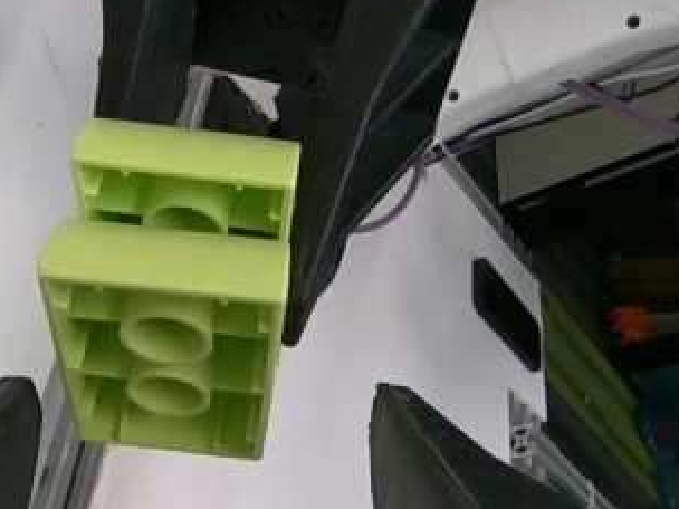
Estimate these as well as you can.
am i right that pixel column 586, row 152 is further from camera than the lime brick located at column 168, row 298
Yep

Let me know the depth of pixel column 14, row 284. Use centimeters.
45.7 centimeters, roughly.

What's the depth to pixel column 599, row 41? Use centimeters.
The camera is 50.0 centimeters from pixel column 599, row 41.

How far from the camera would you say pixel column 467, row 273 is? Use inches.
Roughly 39.2 inches.

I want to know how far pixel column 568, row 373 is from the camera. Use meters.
It's about 3.990 meters away.

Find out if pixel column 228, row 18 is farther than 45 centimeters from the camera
Nope

